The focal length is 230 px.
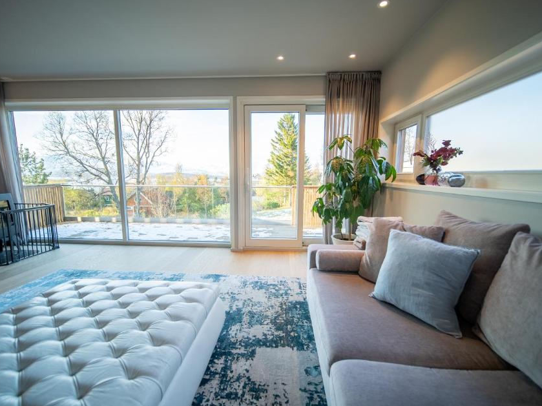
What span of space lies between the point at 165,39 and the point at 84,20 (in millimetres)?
681

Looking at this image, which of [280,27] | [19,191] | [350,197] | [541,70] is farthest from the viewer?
[19,191]

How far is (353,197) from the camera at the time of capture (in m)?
2.82

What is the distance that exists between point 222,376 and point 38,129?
16.4 ft

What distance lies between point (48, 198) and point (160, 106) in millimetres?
2733

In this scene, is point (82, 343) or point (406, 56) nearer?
point (82, 343)

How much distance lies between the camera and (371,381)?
80 cm

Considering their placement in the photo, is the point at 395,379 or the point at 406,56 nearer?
the point at 395,379

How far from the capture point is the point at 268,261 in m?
3.16

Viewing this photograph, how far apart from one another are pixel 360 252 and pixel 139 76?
3773 millimetres

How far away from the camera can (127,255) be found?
3286mm

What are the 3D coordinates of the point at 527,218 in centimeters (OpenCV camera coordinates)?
(143, 9, 127)

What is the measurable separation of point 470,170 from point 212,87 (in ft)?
10.5

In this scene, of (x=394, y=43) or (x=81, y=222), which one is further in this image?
(x=81, y=222)

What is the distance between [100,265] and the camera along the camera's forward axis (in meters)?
2.92

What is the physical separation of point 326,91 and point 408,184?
5.62 feet

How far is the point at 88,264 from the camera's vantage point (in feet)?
9.71

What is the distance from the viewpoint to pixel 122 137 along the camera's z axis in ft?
12.1

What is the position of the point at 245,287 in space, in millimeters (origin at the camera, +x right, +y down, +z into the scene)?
(-268, 895, 2357)

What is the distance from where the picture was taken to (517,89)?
1.45 meters

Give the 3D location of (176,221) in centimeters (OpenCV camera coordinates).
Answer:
(-189, 38, 447)

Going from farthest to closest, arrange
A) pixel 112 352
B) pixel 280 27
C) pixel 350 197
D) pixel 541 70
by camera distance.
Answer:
pixel 350 197, pixel 280 27, pixel 541 70, pixel 112 352

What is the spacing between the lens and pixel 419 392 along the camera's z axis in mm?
750
